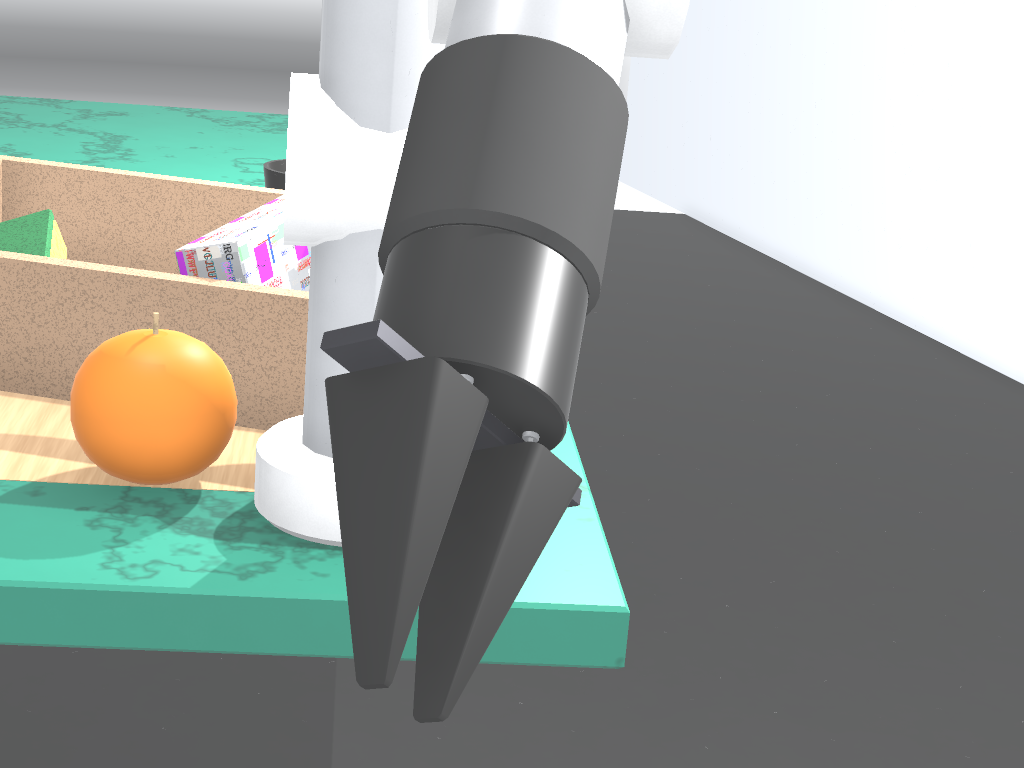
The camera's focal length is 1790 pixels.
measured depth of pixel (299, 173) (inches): 30.0
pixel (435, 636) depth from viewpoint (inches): 19.6
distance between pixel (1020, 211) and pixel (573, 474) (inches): 144.1
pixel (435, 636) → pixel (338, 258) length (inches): 12.7
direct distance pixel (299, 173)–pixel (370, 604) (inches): 12.9
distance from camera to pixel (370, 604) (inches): 18.7
